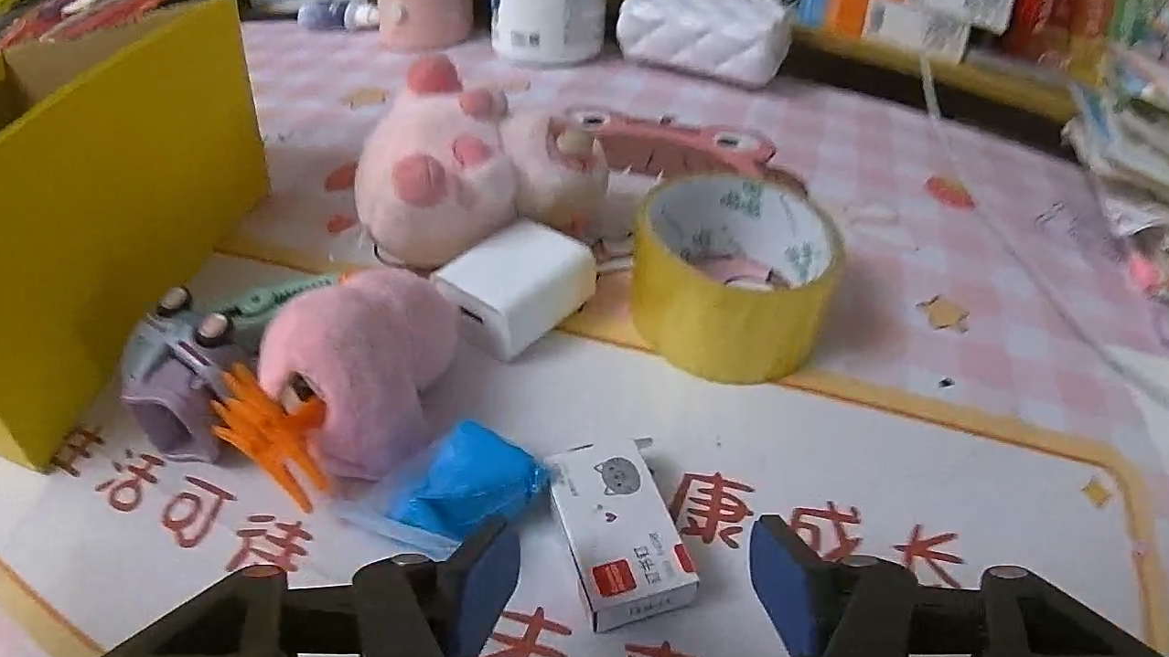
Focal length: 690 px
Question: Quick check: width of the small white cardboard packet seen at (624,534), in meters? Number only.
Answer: 0.030

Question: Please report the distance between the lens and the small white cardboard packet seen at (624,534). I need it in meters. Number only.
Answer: 0.189

